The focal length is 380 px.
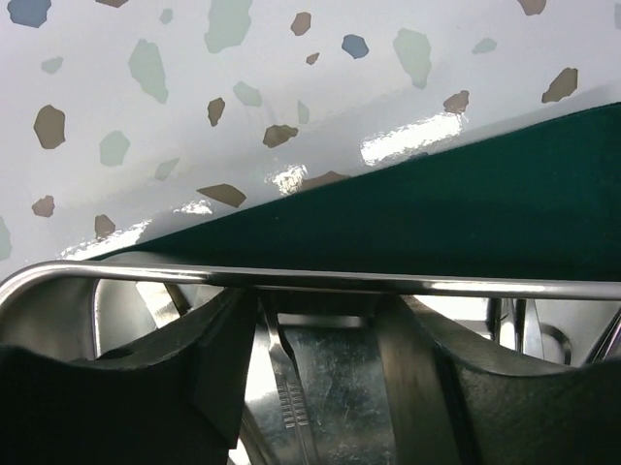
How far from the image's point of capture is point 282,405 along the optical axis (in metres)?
0.16

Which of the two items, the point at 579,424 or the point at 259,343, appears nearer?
the point at 579,424

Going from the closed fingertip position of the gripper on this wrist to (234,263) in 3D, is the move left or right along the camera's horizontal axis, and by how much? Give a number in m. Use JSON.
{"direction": "left", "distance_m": 0.032}

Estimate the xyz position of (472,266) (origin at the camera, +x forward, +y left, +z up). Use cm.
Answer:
(15.1, -6.1, -1.1)

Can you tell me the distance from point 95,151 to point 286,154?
73 millimetres

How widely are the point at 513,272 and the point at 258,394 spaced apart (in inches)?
4.58

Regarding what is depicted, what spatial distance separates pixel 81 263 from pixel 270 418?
0.10 metres

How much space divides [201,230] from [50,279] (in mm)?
52

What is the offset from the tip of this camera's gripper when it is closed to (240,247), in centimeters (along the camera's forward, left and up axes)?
(0.1, 2.9, 1.4)

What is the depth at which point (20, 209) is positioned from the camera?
0.15 metres

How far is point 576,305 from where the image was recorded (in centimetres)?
15.3

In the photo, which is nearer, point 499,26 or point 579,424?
point 579,424

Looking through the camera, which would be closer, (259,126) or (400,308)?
(400,308)

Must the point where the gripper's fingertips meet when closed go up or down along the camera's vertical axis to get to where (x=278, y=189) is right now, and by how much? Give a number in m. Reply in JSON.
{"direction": "up", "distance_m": 0.037}

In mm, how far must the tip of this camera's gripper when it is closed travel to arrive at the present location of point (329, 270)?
8

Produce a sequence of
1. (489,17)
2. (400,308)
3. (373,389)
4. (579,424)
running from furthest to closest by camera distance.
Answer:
1. (373,389)
2. (489,17)
3. (400,308)
4. (579,424)

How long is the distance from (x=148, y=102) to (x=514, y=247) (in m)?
0.15

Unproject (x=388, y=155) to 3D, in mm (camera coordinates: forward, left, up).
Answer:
(144, -26, 31)

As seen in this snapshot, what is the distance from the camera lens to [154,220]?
150mm

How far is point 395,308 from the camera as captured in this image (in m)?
0.11

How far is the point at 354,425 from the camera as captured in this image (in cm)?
16.3

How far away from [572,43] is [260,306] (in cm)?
15.1

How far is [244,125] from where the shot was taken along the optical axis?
142mm

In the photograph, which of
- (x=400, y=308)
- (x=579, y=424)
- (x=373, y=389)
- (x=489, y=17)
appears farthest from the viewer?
(x=373, y=389)

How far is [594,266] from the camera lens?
0.15m

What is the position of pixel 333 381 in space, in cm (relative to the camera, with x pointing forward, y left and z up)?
(16.0, -0.6, -6.0)

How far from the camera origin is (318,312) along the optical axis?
0.15 metres
